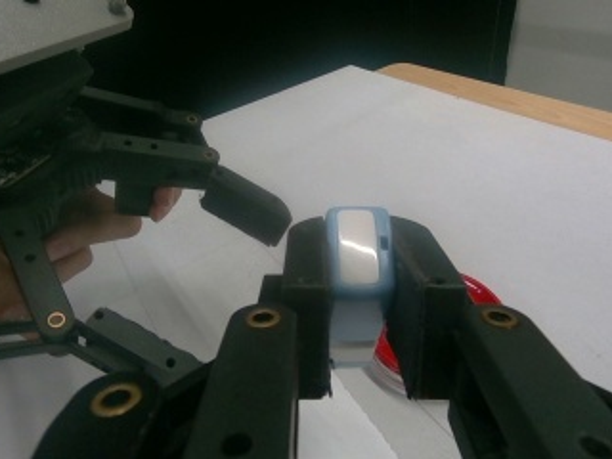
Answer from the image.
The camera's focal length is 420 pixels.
How far from the camera would you say the spot at pixel (456, 150) is (meters)?
around 0.379 m
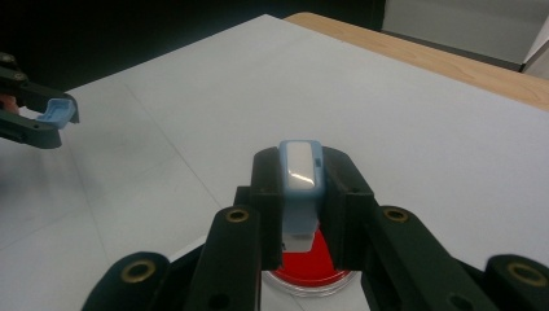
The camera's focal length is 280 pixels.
How far from the camera would you say the spot at pixel (141, 33) is (meters)?
around 0.493 m
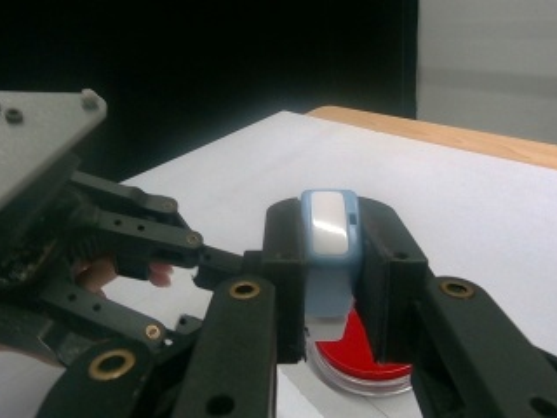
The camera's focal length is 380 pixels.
How far from the camera would you say the spot at pixel (455, 162) is (meters)?
around 0.396 m
